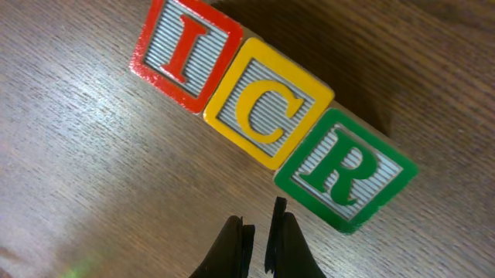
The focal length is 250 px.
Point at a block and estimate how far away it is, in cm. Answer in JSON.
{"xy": [271, 100], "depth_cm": 7.3}
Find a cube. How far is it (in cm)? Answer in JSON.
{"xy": [346, 172], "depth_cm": 7.2}
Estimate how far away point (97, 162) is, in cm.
13.7
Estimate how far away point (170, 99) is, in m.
0.115
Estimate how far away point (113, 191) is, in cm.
13.9
